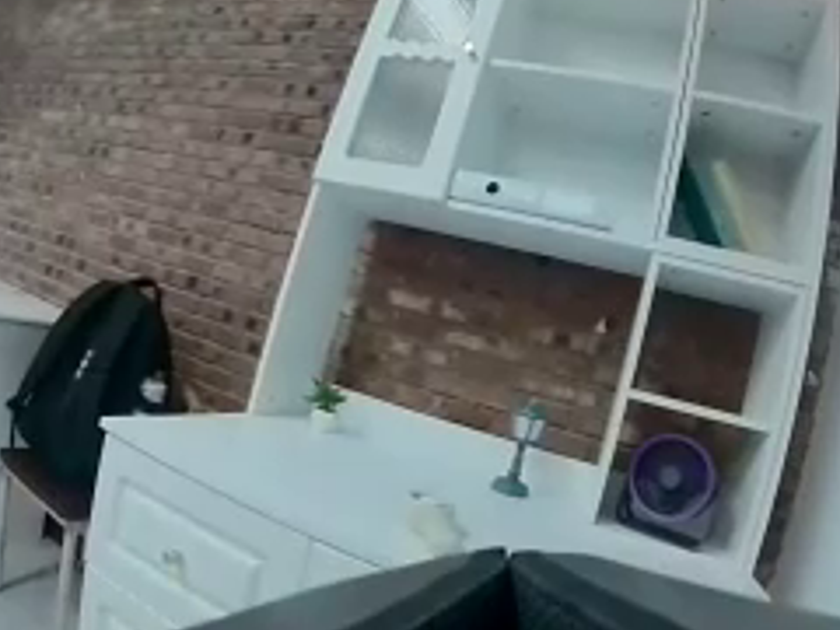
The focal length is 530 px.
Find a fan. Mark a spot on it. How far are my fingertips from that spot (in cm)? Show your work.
Where the fingertips would meet: at (537, 524), depth ~ 11.0 cm
Fan: at (670, 495), depth ~ 86.9 cm
Forward = object depth - fingertip depth = 86.9 - 11.0 = 75.9 cm
Right of the fingertips ~ 28.9 cm
Down from the fingertips ~ 32.4 cm
Straight-line distance = sqrt(forward**2 + right**2 + down**2) = sqrt(75.9**2 + 28.9**2 + 32.4**2) = 87.4 cm
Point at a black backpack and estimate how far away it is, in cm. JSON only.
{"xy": [96, 365], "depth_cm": 110.6}
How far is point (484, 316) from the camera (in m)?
1.29
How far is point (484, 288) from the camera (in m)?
1.31
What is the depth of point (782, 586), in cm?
102.9
